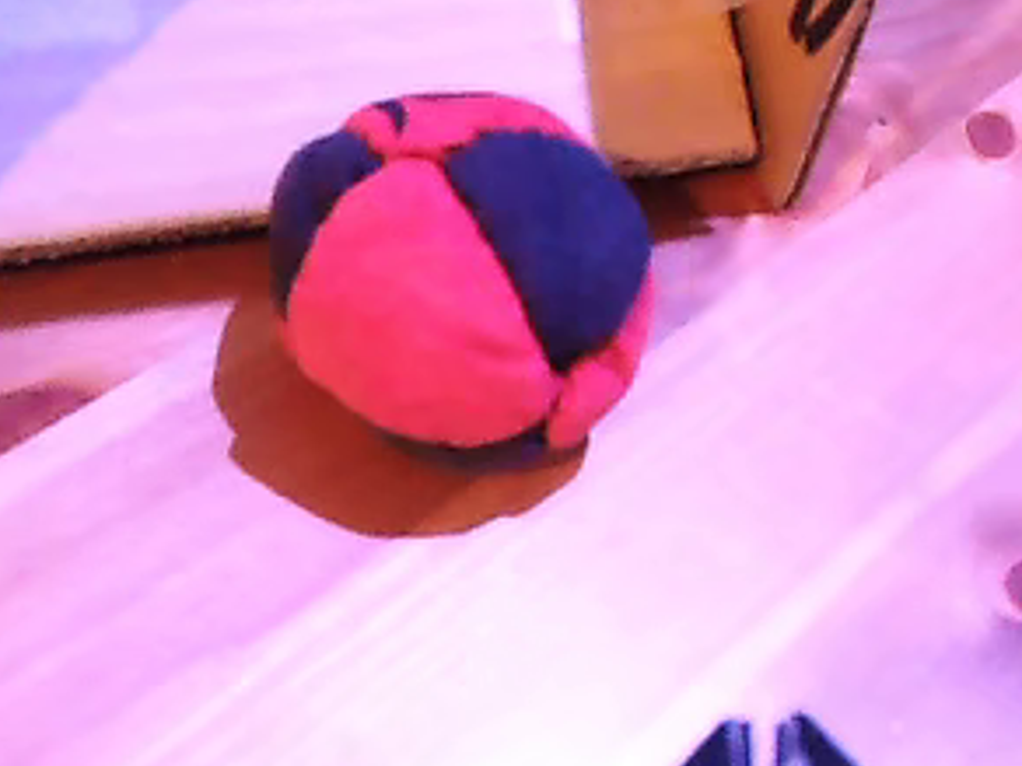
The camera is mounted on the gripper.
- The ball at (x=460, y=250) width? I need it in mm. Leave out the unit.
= 53
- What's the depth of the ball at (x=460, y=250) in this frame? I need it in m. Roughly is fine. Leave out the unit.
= 0.21
